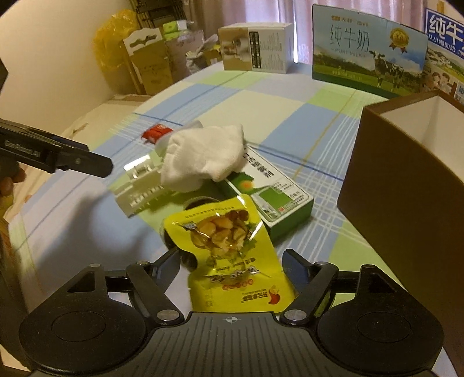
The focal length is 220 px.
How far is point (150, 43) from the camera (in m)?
1.156
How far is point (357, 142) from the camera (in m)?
0.153
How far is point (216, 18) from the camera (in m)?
1.262
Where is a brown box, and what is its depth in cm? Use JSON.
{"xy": [402, 194], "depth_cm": 12.7}
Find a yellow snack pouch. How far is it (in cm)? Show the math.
Position in the image: (237, 275)
Edges: (189, 276), (273, 247)
Apparent span = √((273 − 189)² + (276 − 247)²) = 89 px
Actual span ≈ 7.1 cm
Distance from the camera = focal length × actual span / apparent span = 220 × 7.1 / 89 = 17.6 cm
